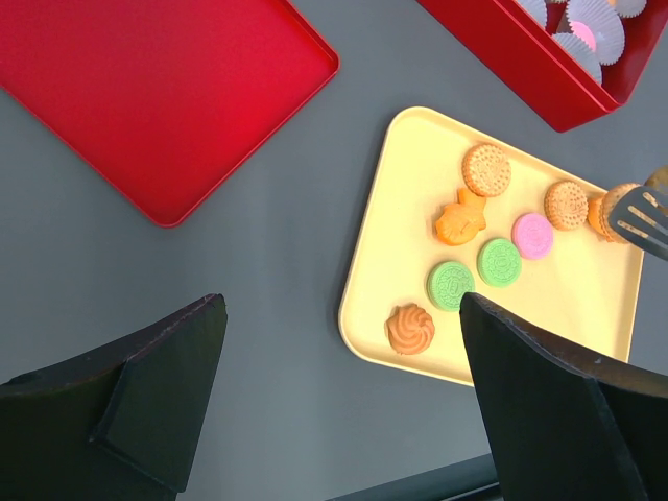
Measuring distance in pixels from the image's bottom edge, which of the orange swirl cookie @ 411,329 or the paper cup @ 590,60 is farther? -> the paper cup
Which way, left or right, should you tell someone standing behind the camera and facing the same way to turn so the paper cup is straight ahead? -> right
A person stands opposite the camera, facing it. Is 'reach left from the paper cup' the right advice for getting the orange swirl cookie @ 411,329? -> no
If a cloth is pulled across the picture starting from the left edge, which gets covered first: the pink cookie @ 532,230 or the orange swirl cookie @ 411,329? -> the orange swirl cookie
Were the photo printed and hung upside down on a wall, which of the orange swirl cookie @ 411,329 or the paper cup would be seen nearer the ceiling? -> the orange swirl cookie
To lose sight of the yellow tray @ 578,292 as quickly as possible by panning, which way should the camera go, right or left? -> left
